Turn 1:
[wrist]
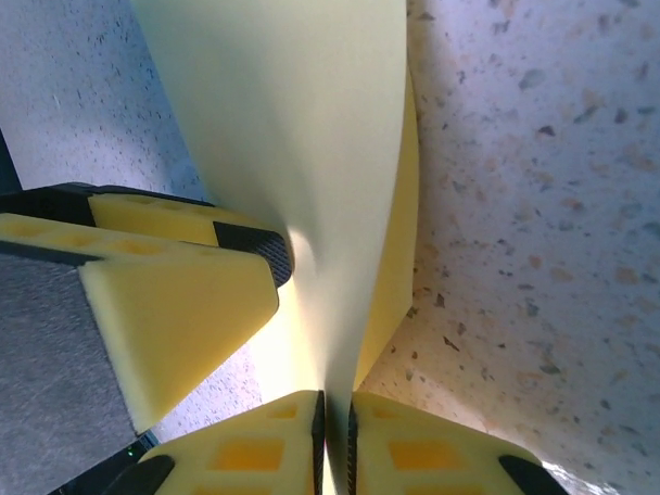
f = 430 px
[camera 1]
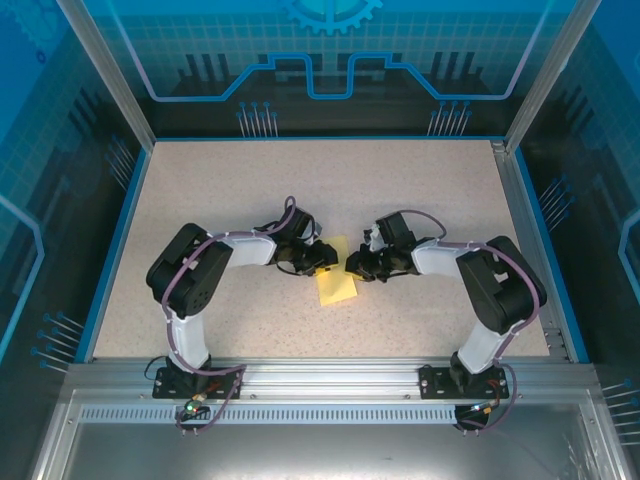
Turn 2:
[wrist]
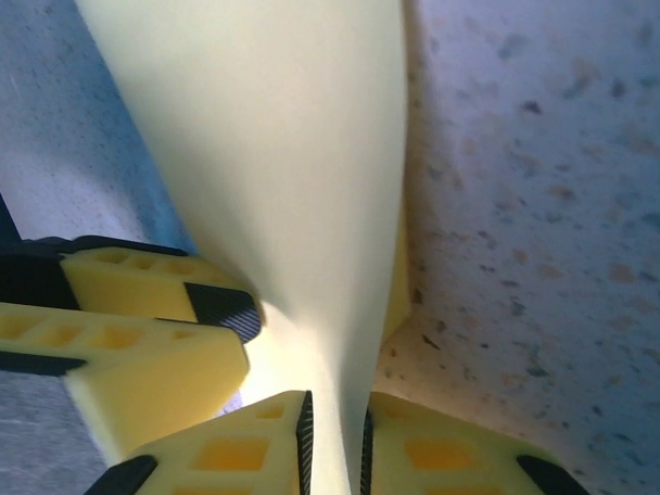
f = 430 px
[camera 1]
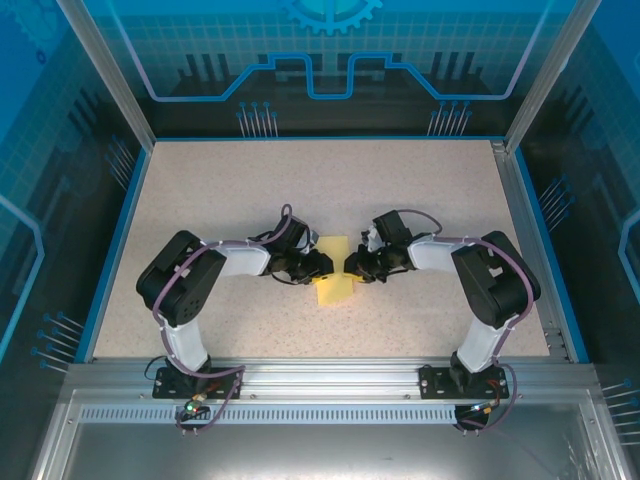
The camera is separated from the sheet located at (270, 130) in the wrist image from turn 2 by 9.5cm.
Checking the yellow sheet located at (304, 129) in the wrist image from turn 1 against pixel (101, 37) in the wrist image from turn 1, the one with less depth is the yellow sheet located at (304, 129) in the wrist image from turn 1.
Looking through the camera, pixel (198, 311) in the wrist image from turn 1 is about 8.6cm away.
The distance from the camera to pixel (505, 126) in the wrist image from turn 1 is 7.0cm.
